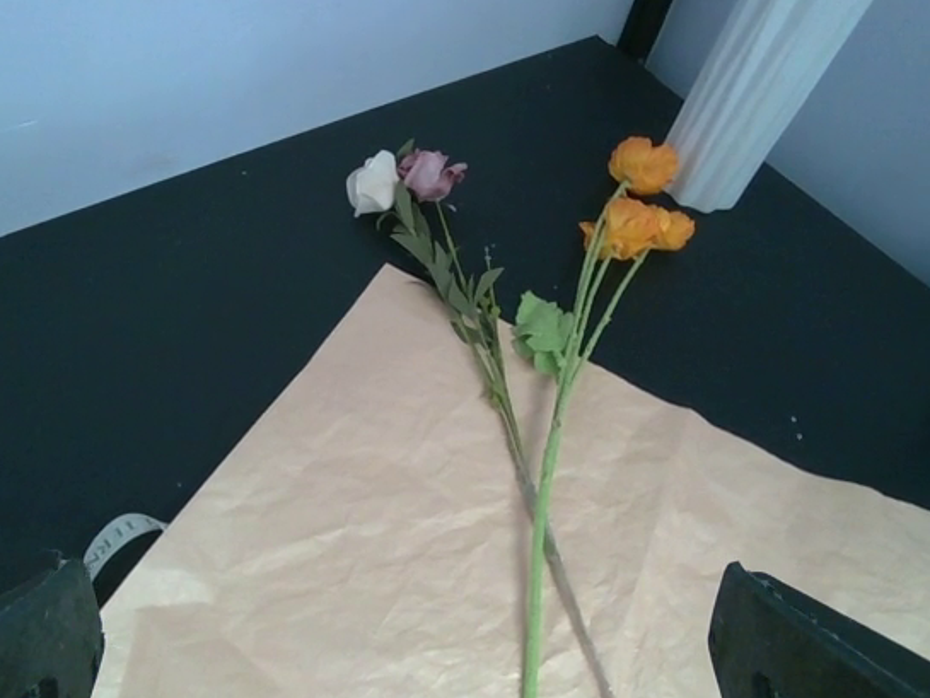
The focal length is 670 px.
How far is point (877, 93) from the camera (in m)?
0.584
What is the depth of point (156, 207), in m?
0.526
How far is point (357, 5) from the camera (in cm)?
52.6
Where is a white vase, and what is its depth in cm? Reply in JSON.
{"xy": [796, 14], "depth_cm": 44.7}
